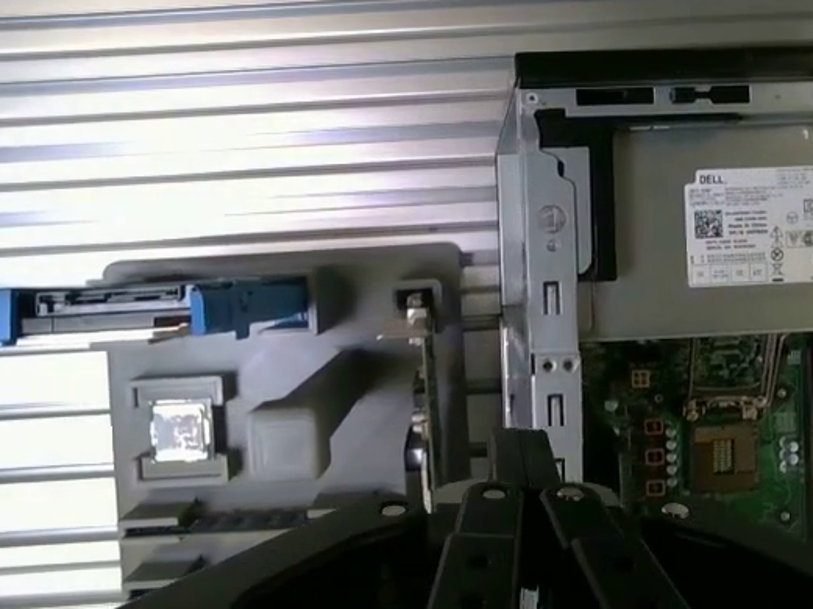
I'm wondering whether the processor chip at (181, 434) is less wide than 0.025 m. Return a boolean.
false
